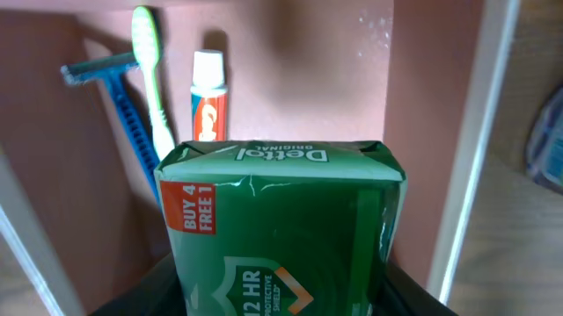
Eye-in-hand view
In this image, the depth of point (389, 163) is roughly 0.063m.
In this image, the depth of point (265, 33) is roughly 0.171m.
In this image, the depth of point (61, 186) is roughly 0.140m.
